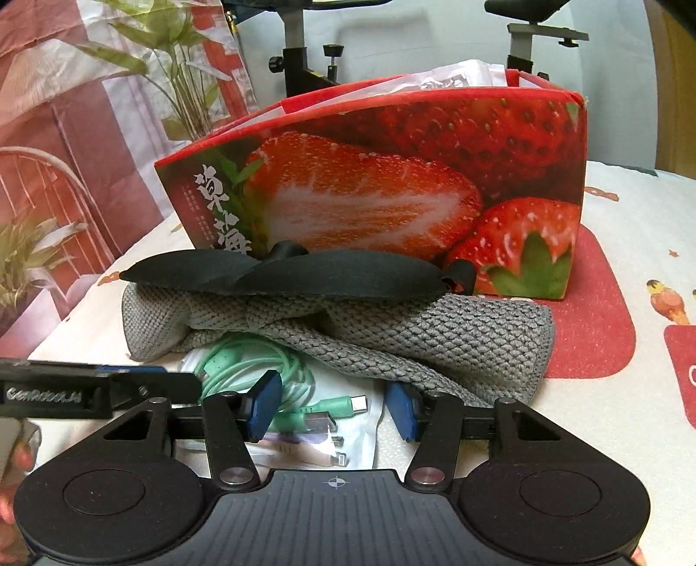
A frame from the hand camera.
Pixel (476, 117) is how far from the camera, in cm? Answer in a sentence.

The range from the camera to pixel (476, 117) is 12.4 cm.

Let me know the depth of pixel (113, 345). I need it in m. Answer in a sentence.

The estimated depth of pixel (113, 345) from the camera is 0.271 m.

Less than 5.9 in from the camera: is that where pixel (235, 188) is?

No.

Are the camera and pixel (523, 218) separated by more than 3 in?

Yes.

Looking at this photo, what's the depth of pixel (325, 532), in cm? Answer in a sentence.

Pixel (325, 532) sits 4.6 cm from the camera.

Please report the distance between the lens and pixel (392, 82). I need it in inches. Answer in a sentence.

In camera coordinates, pixel (392, 82) has a depth of 11.5 in.

